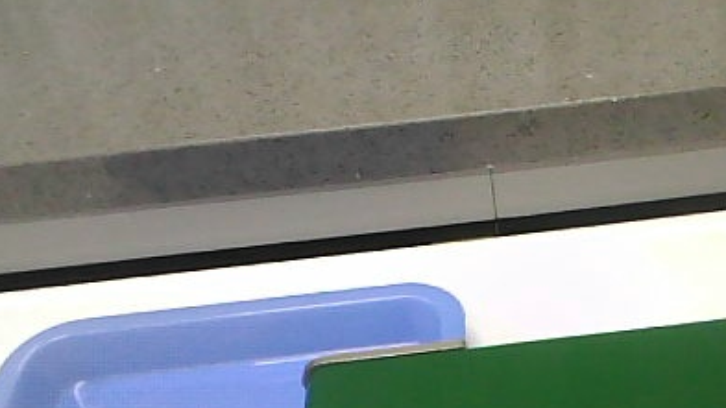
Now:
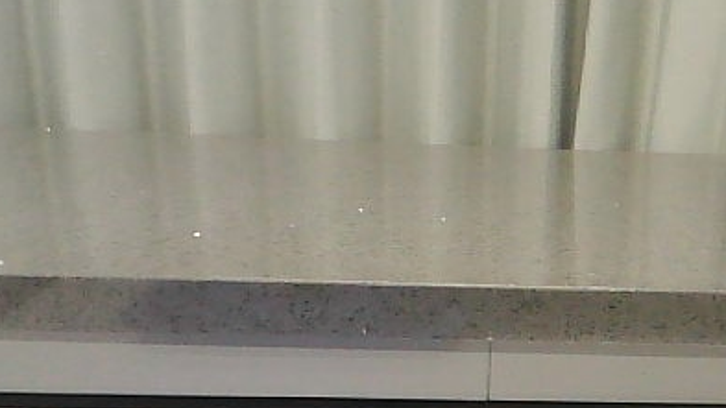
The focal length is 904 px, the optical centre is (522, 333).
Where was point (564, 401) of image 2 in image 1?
[575, 211]
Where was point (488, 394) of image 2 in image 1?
[497, 213]
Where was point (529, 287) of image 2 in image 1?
[524, 107]
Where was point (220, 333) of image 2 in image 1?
[210, 195]
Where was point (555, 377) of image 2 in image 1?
[562, 191]
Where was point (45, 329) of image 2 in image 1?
[32, 214]
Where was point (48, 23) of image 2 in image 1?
out of view
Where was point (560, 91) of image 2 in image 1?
out of view
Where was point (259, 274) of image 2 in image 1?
[234, 128]
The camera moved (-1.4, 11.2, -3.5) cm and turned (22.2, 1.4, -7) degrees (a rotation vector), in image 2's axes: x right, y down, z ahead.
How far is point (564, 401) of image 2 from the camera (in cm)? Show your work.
In image 1: (575, 211)
Lens distortion: small
Corrected for the turn = (575, 211) rotated by (-22.2, -1.4, 7) degrees = (547, 572)
Disparity in y = 572 - 401 = 171 px
Pixels from centre = 572 - 333 = 239 px
Depth = (focal length × move down - pixels from centre × move ahead) / disparity = (904 × 11.2 - 239 × (-3.5)) / 171 = (10124.8 - (-836.5)) / 171 = 10961.3 / 171 = 64.1 cm
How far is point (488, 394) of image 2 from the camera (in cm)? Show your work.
In image 1: (497, 213)
Lens distortion: small
Corrected for the turn = (497, 213) rotated by (-22.2, -1.4, 7) degrees = (467, 565)
Disparity in y = 565 - 394 = 171 px
Pixels from centre = 565 - 333 = 232 px
Depth = (focal length × move down - pixels from centre × move ahead) / disparity = (904 × 11.2 - 232 × (-3.5)) / 171 = (10124.8 - (-812)) / 171 = 10936.8 / 171 = 64.0 cm
